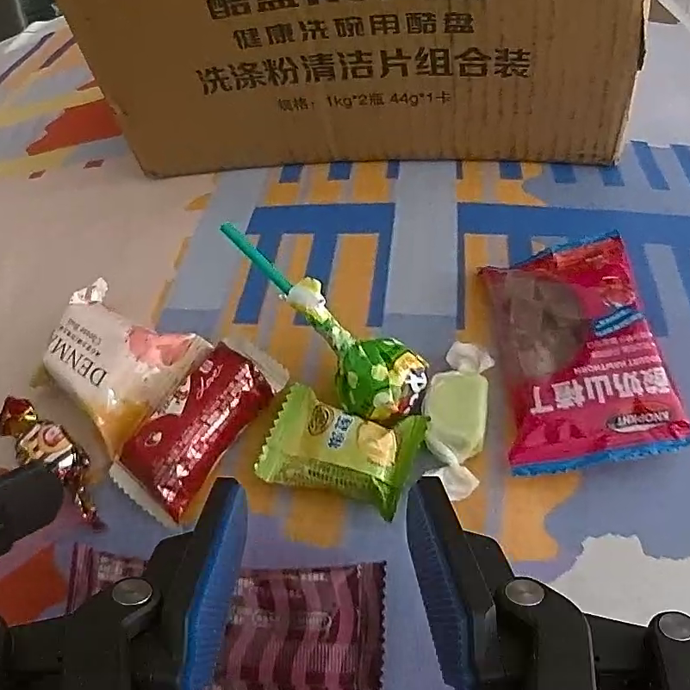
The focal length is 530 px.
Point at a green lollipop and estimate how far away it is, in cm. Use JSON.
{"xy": [378, 376], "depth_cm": 14.4}
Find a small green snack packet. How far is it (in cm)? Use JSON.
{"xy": [316, 446], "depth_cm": 14.6}
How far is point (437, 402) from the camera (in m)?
0.148
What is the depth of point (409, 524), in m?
0.115
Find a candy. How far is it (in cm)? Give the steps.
Position in the image: (177, 446)
Endpoints: (166, 402), (226, 448)
Size in the image = √((226 - 166)² + (448 - 402)²) = 76 px
Physical size ≈ 2.3 cm
Distance = focal length × physical size / size in the image = 530 × 2.3 / 76 = 16.0 cm
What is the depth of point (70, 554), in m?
0.152
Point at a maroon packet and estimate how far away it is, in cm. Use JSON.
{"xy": [301, 655], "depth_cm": 11.8}
